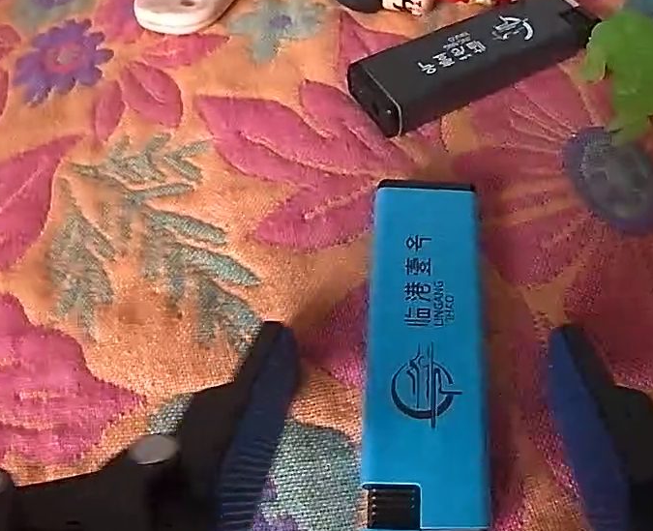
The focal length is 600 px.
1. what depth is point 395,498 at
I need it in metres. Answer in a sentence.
Point 395,498 is at a depth of 0.102 m.
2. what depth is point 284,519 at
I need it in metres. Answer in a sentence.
Point 284,519 is at a depth of 0.112 m.
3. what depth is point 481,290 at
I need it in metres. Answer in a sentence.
Point 481,290 is at a depth of 0.121 m.
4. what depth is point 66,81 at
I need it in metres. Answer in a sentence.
Point 66,81 is at a depth of 0.182 m.
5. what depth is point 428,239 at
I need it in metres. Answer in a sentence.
Point 428,239 is at a depth of 0.128 m.
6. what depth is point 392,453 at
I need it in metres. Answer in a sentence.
Point 392,453 is at a depth of 0.107 m.
